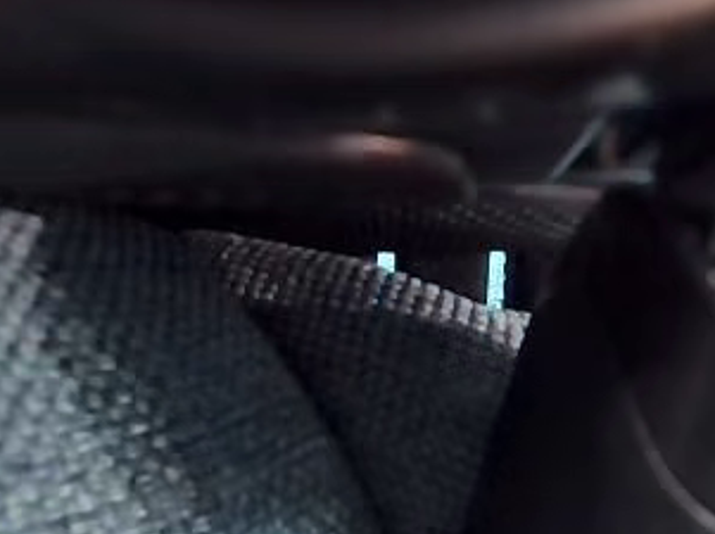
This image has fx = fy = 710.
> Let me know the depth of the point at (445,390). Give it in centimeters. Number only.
7.1
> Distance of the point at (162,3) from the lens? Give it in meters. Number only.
0.051
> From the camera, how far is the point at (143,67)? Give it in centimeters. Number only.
5.5
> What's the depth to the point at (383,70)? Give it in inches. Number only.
2.1
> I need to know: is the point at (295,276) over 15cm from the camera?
Nope.
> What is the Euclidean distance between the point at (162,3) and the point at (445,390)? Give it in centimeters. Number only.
4.2
